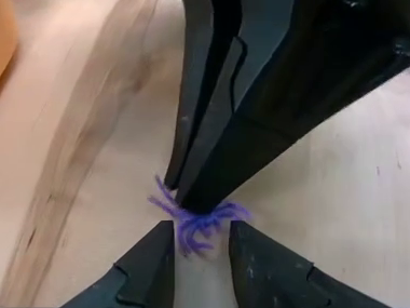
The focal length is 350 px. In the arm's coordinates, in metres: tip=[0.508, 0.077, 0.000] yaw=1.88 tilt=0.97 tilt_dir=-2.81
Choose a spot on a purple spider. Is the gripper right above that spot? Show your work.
Purple spider: pixel (193, 218)
Going straight down, the gripper lands at: (203, 240)
Offset right in the image ≈ -0.003 m
Offset up in the image ≈ 0.008 m
Image right, in the arm's axes = (cos(yaw), sin(yaw)) = (cos(1.88), sin(1.88)) = (-0.304, 0.953)
Image up, in the arm's axes = (-sin(yaw), cos(yaw)) = (-0.953, -0.304)
Move = offset right × image right + offset up × image up = -0.003 × (-0.304, 0.953) + 0.008 × (-0.953, -0.304) = (-0.007, -0.005) m
New position = tip + move = (0.508, 0.077) + (-0.007, -0.005) = (0.501, 0.072) m
Length of the move = √((-0.007)² + (-0.005)²) = 0.009 m
Lined up (within 0.02 m)? 0.009 < 0.02, so yes
